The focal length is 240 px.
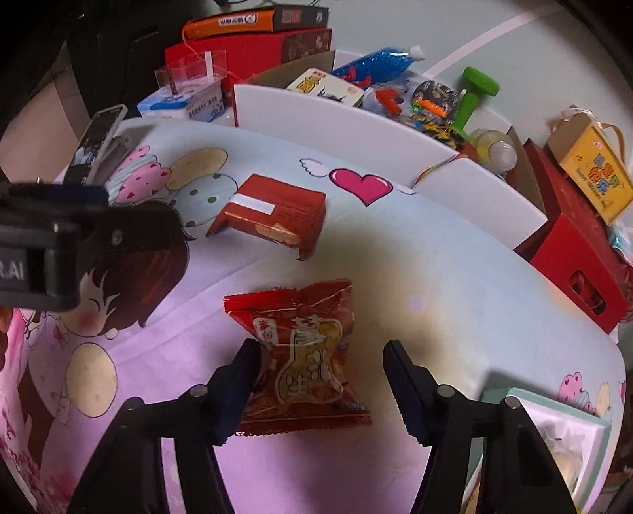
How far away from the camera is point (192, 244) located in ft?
0.534

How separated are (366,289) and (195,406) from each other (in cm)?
12.5

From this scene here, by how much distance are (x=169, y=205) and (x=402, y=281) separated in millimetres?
201

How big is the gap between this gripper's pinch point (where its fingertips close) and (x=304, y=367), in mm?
34

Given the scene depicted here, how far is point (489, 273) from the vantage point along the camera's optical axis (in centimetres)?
18.0

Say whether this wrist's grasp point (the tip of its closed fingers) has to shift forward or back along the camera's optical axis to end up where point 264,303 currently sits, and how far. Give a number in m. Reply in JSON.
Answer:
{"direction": "back", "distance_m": 0.020}

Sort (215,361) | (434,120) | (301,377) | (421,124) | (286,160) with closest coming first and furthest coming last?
1. (301,377)
2. (215,361)
3. (286,160)
4. (421,124)
5. (434,120)

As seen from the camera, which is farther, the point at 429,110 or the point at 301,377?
the point at 429,110

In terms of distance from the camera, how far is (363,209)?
7.42 inches

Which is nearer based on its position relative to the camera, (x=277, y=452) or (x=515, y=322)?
(x=277, y=452)

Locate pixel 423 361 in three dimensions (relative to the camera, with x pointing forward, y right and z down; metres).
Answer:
(0.144, 0.068, 0.055)

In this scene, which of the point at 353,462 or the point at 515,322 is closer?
the point at 353,462

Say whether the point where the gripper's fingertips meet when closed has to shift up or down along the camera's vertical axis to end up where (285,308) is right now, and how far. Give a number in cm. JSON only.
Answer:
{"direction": "up", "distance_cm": 2.3}

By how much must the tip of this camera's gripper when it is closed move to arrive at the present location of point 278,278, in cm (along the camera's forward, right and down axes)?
(3.0, -2.9, -3.7)

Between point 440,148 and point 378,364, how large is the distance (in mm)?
203

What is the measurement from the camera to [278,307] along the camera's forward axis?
109mm

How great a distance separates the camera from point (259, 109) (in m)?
0.238

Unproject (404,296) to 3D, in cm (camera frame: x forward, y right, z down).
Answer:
(16.2, 5.8, 1.2)

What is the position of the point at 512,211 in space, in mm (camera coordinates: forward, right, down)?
(195, 208, -73)

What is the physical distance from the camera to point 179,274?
0.500 feet

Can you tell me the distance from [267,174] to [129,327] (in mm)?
166

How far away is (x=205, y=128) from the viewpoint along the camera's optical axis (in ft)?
0.744

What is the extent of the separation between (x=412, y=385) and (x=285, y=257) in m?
0.117

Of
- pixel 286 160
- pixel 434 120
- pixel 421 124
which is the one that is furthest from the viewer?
pixel 434 120

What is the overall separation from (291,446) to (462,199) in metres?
0.270

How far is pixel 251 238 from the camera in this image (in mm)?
170

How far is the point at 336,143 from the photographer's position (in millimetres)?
238
